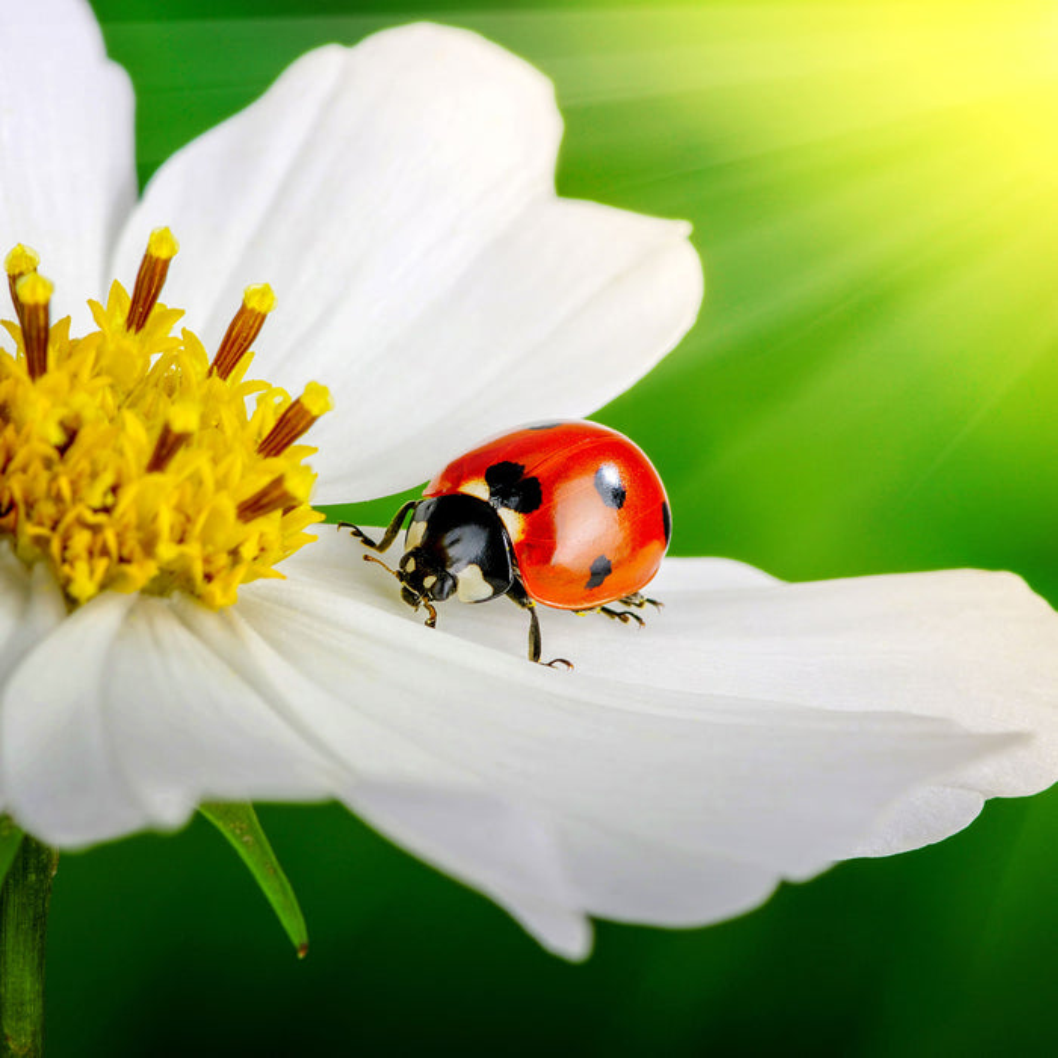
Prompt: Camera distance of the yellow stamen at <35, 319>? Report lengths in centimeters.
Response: It's 6.0 centimeters away.

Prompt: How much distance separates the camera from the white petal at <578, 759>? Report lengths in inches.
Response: 2.1 inches or so.

